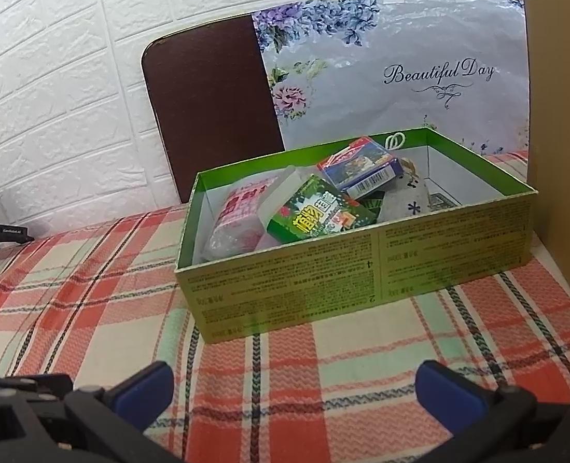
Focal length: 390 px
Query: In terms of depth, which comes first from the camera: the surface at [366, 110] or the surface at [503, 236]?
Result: The surface at [503, 236].
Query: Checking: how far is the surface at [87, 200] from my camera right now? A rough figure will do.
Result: 586 millimeters, roughly.
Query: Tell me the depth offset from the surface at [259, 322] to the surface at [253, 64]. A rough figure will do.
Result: Roughly 211 millimeters farther from the camera.
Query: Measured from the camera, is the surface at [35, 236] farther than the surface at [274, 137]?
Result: Yes
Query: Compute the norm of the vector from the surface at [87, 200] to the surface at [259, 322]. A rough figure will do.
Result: I'd say 460 millimeters.
